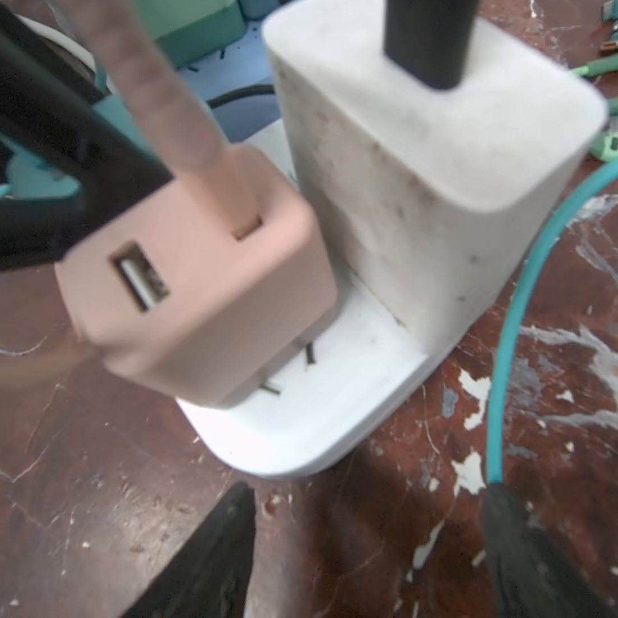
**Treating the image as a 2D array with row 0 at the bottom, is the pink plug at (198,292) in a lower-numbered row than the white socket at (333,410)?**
No.

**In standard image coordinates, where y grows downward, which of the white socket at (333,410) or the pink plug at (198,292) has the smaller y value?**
The pink plug.

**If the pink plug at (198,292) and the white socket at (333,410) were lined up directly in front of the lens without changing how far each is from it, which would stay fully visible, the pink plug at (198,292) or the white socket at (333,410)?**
The pink plug.

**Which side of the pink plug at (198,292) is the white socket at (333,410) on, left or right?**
Right.

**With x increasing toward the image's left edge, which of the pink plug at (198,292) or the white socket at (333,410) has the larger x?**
The pink plug.

